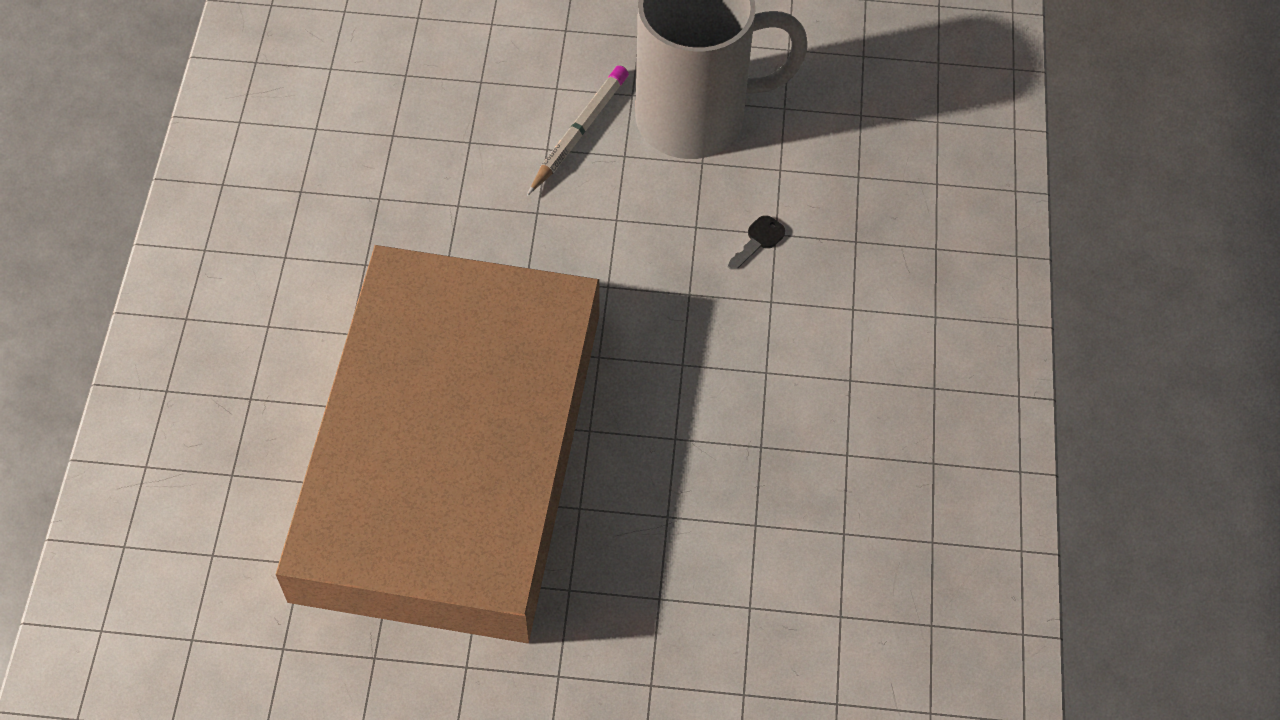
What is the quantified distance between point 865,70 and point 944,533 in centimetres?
33.5

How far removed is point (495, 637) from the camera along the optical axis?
0.925m

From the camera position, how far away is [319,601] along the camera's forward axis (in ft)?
3.031

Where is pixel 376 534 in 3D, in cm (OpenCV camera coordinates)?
(-14.1, 9.3, 91.2)

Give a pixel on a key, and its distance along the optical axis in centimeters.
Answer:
(759, 239), 105.8 centimeters

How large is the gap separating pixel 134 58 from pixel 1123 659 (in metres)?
1.342

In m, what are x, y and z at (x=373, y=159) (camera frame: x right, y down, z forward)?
(-0.170, -0.128, 1.087)

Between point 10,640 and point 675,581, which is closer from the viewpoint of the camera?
point 675,581

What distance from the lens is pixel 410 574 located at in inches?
35.45

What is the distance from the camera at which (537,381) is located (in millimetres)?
960

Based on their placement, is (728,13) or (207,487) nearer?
(207,487)

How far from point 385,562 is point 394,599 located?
0.020m

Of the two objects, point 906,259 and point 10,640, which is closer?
point 906,259

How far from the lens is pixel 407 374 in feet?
3.154

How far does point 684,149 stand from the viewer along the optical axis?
1083mm

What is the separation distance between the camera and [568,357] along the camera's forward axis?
969 mm

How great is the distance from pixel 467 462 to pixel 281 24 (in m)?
0.378

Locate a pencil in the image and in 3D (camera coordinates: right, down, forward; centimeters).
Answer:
(580,126), at (-3.8, -14.9, 109.1)

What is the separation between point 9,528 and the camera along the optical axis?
176.9 centimetres
